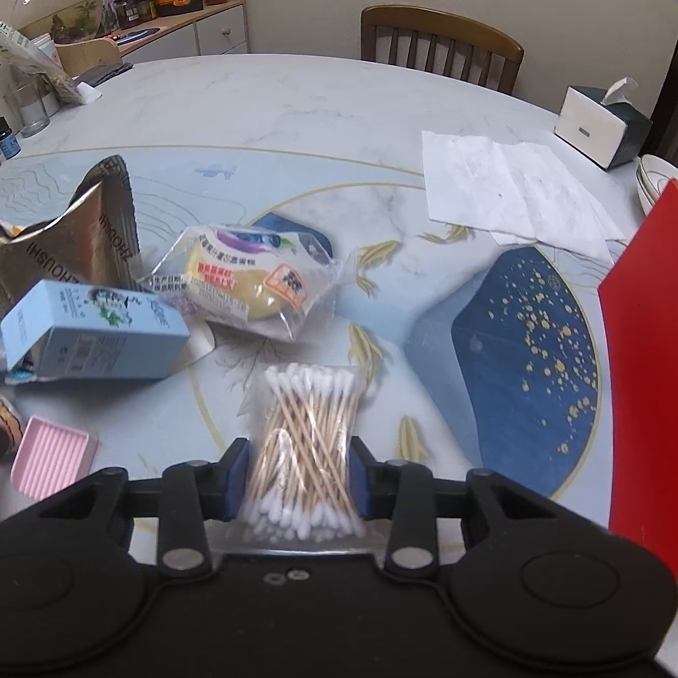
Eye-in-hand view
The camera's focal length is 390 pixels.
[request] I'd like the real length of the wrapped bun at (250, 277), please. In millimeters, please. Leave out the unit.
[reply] 77
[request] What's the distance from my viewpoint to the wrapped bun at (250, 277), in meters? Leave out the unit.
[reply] 0.153
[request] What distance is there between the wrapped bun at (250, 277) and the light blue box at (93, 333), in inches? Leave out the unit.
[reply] 2.6
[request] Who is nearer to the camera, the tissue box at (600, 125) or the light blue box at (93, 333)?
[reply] light blue box
